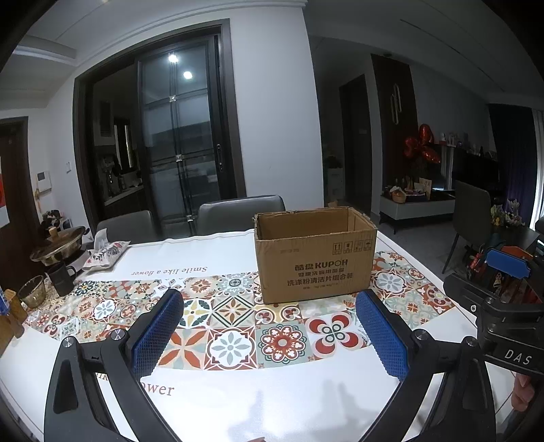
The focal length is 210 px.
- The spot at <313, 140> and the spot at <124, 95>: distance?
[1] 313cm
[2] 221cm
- 1
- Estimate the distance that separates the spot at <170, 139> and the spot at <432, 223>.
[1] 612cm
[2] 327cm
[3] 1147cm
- 2
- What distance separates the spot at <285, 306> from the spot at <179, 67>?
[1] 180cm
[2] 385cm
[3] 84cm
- 1
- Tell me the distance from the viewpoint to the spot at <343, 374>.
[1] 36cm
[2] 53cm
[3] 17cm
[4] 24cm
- 4
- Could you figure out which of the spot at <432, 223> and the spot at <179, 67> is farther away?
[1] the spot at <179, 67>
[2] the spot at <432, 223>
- 2
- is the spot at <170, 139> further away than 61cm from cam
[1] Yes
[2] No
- 1
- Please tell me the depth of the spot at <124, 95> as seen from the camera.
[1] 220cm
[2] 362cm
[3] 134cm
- 1
